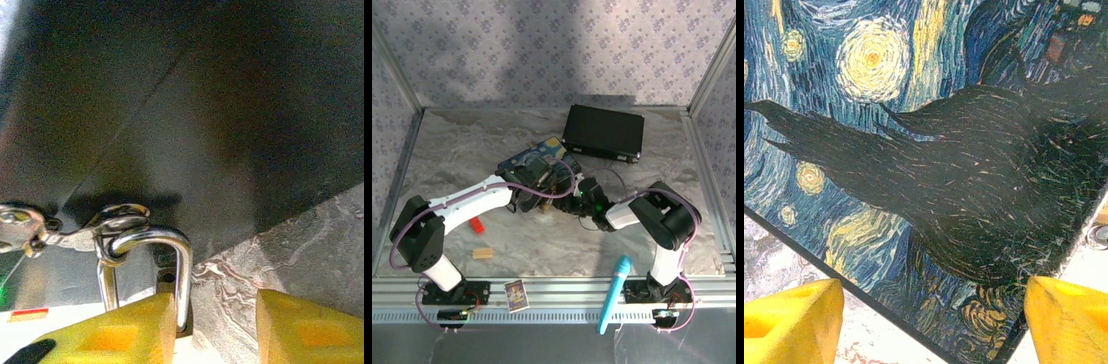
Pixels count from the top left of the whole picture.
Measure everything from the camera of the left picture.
Looking down from my wrist, is the metal hasp @ (0, 228) off to my left? Return a boolean. true
how far is the metal hasp @ (0, 228) off the gripper line vertically in the hand cam
I need it in millimeters. 38 mm up
